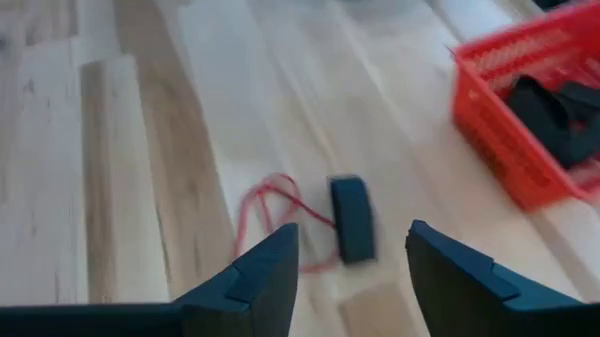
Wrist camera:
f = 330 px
Please give the three-axis offset from the jaws to the red basket at pixel column 560, row 111.
14.8cm right, then 2.3cm up, then 12.5cm forward
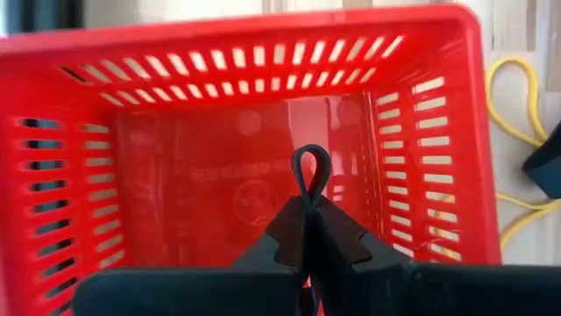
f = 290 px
Please give the three-axis offset from the jaws to the red basket at pixel column 421, row 114.
4.4cm right, then 3.5cm up, then 1.3cm forward
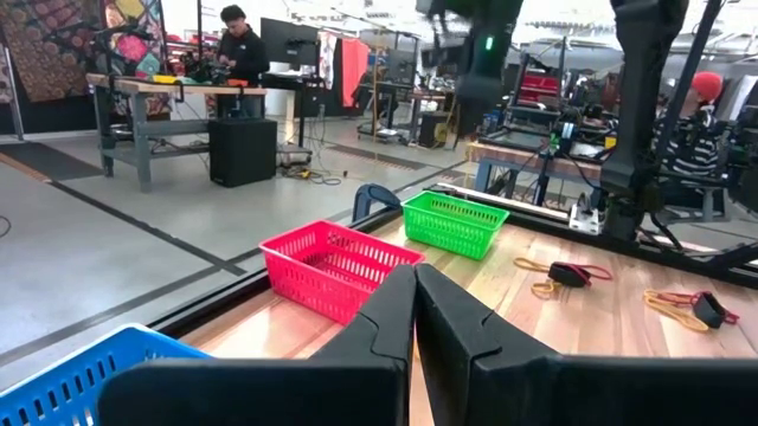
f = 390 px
Please give the three-axis offset from the jaws to the blue basket at pixel column 71, row 379.
20.0cm left, then 11.8cm down, then 8.7cm forward
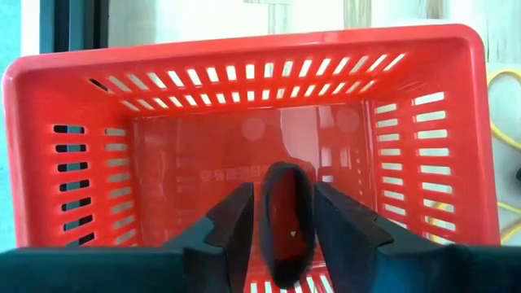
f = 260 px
Please give the three-axis offset from the jaws to the red basket at pixel column 73, row 106.
7.9cm left, then 3.7cm up, then 0.1cm back
